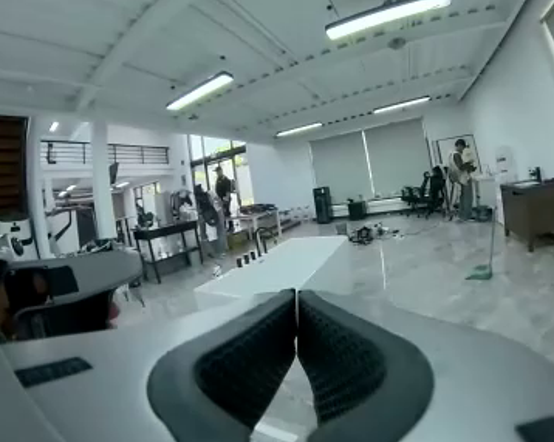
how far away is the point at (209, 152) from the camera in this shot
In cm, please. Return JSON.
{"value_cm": 502}

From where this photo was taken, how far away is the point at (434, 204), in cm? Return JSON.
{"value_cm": 453}

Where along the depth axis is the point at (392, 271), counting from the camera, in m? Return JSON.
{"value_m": 2.64}

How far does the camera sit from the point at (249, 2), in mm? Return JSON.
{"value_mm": 1533}

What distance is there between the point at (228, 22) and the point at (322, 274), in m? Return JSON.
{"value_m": 2.48}

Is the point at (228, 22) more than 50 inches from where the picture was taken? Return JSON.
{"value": true}

